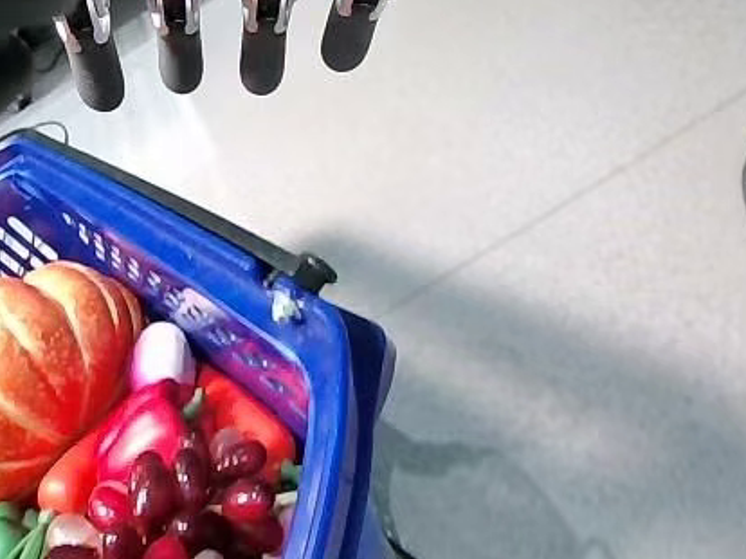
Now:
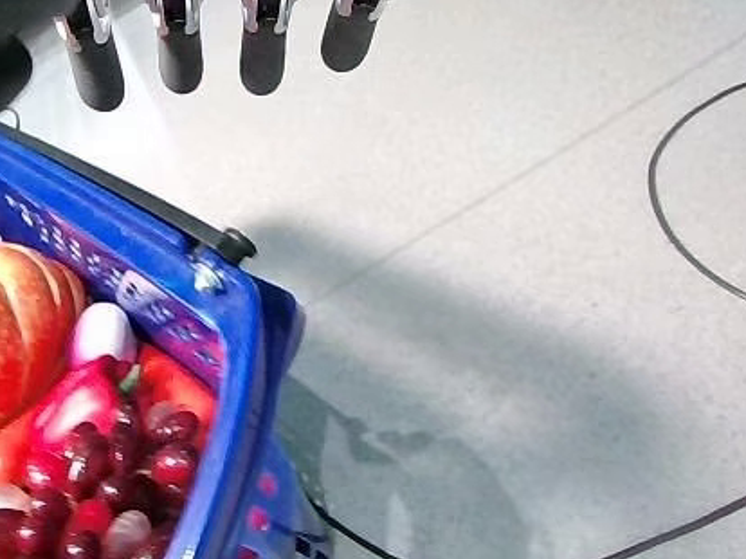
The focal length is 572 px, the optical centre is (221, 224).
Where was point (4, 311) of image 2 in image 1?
[65, 332]
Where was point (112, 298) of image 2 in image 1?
[170, 317]
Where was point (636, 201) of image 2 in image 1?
[730, 210]
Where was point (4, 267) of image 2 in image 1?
[63, 287]
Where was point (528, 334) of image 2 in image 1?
[615, 355]
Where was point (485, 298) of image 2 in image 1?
[563, 315]
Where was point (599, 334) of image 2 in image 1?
[695, 355]
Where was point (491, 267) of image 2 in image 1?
[568, 282]
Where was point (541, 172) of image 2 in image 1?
[619, 179]
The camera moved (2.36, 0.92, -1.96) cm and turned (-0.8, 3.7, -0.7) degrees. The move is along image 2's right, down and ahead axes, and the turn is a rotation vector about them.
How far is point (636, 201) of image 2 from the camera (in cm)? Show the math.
Same point in image 1: (730, 210)
Lens distortion: small
Without the rotation = (730, 210) rotated by (0.8, -3.7, 0.7) degrees = (668, 209)
Disparity in x = 668 - 636 = 32 px
Pixels from centre = 668 - 221 = 447 px
Depth = (focal length * move right - pixels from centre * move ahead) / disparity = (572 * 2.36 - 447 * (-1.96)) / 32 = (1349.92 - (-876.12)) / 32 = 2226.04 / 32 = 69.6 cm
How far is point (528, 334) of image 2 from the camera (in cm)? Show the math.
Same point in image 1: (615, 355)
Lens distortion: small
Without the rotation = (615, 355) rotated by (0.8, -3.7, 0.7) degrees = (560, 346)
Disparity in x = 560 - 528 = 32 px
Pixels from centre = 560 - 221 = 339 px
Depth = (focal length * move right - pixels from centre * move ahead) / disparity = (572 * 2.36 - 339 * (-1.96)) / 32 = (1349.92 - (-664.44)) / 32 = 2014.36 / 32 = 62.9 cm
